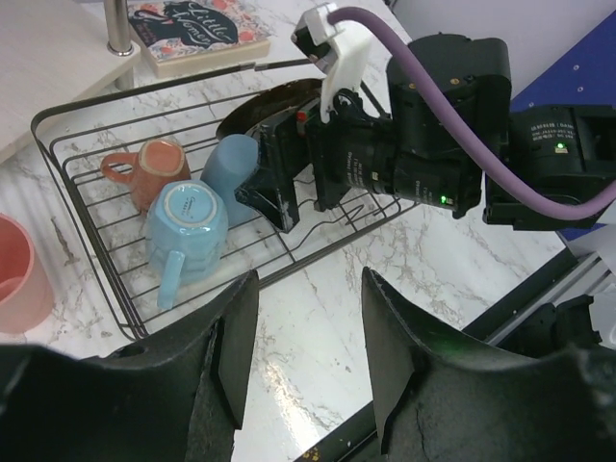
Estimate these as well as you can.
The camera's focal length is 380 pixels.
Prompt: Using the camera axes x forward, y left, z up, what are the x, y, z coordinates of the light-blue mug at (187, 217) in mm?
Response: (343, 115, 14)

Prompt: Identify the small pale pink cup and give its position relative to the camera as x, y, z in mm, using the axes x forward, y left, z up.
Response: (300, 230, -49)

